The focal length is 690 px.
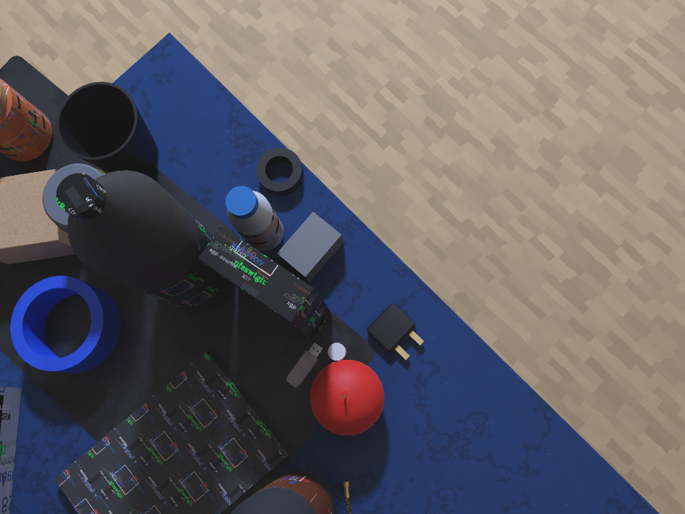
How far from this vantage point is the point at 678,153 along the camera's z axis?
156.9cm

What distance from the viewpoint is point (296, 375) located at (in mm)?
751

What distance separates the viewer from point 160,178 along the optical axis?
0.817m

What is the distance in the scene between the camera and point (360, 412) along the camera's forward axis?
2.232 ft

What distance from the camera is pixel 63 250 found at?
0.781 metres

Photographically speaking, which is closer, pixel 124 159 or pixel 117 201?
pixel 117 201

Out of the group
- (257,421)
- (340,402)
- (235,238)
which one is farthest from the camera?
(257,421)

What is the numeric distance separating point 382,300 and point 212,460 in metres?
0.250

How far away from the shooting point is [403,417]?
741 millimetres

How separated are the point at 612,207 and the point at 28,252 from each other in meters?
1.242

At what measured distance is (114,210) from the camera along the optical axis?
20.13 inches

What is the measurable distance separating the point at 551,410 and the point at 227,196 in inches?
15.91

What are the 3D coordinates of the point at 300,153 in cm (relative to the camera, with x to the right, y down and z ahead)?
(-10.0, -24.6, 163.5)

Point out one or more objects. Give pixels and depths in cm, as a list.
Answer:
- block (310, 246): 75.1 cm

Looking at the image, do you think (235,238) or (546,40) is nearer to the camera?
(235,238)

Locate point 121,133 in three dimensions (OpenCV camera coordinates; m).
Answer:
(-0.263, -0.147, 0.823)

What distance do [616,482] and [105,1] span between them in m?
1.627

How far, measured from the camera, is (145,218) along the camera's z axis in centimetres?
53.5
